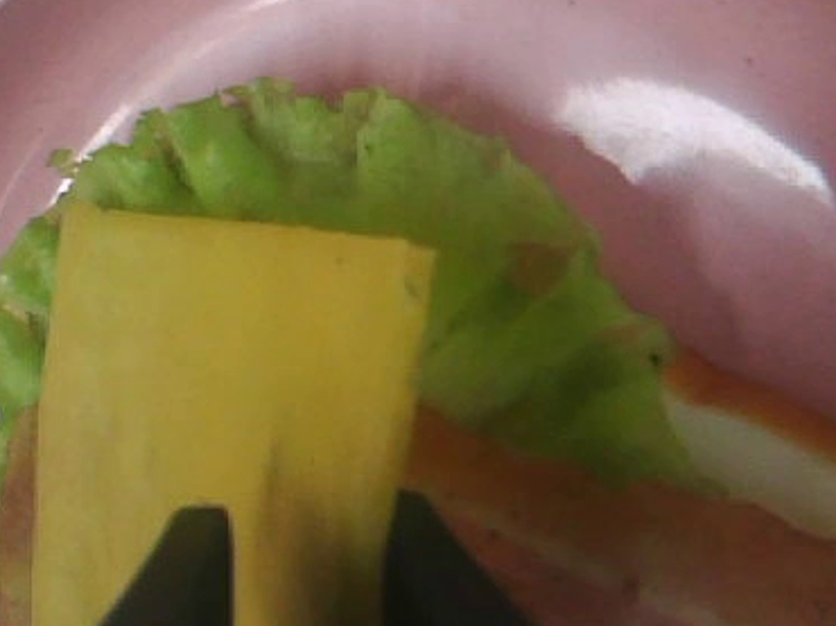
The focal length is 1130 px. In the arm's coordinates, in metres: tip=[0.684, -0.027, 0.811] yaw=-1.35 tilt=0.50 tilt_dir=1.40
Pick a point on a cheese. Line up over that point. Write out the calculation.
Cheese: pixel (213, 376)
Going straight down, the gripper lands at: (280, 579)
Offset right in the image ≈ -0.014 m
Offset up in the image ≈ 0.018 m
Image right, in the arm's axes = (cos(yaw), sin(yaw)) = (cos(-1.35), sin(-1.35)) = (0.219, -0.976)
Image up, in the arm's axes = (-sin(yaw), cos(yaw)) = (0.976, 0.219)
Move = offset right · image right + offset up · image up = -0.014 · (0.219, -0.976) + 0.018 · (0.976, 0.219) = (0.015, 0.018) m
New position = tip + move = (0.684, -0.027) + (0.015, 0.018) = (0.699, -0.009) m
Length of the move = √(0.015² + 0.018²) = 0.023 m
Lined up before the move (within 0.02 m)? 0.023 ≥ 0.02, so no
